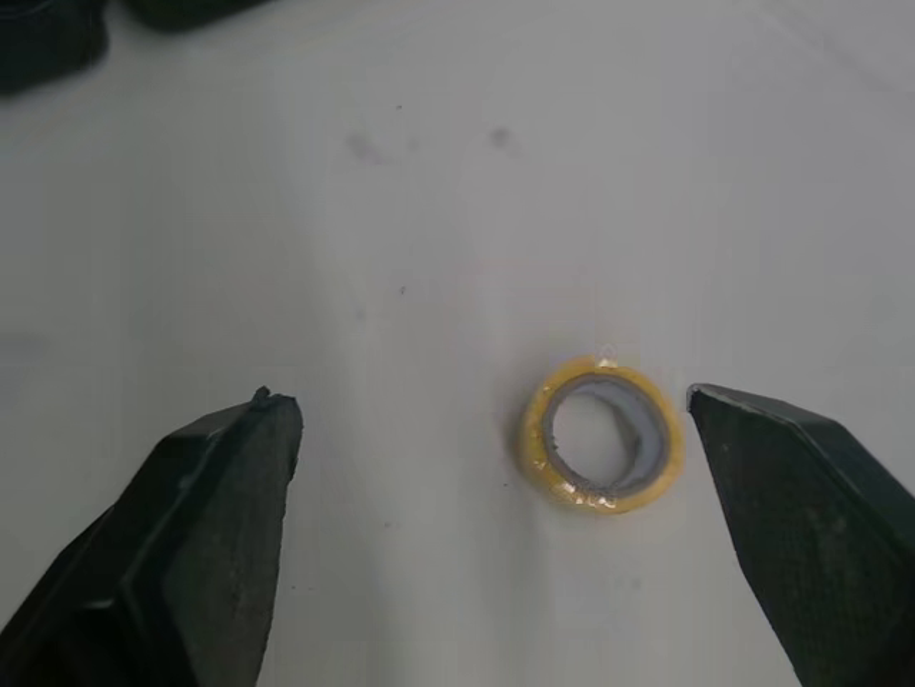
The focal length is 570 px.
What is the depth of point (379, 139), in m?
0.214
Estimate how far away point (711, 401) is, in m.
0.094
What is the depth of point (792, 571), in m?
0.071
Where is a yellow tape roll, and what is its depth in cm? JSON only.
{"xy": [624, 387], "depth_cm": 17.3}
